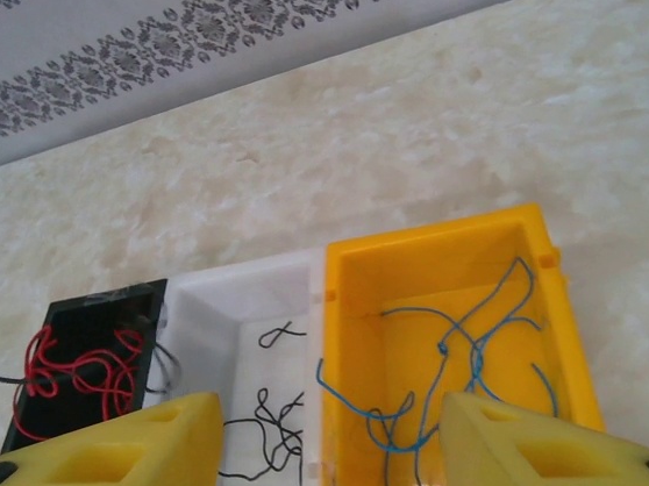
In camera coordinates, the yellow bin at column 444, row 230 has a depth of 24.8 cm.
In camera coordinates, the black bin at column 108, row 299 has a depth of 33.7 cm.
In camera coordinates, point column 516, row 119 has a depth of 35.3 cm.
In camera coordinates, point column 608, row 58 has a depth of 34.4 cm.
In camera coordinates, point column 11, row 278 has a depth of 54.9 cm.
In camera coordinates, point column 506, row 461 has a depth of 6.4 cm.
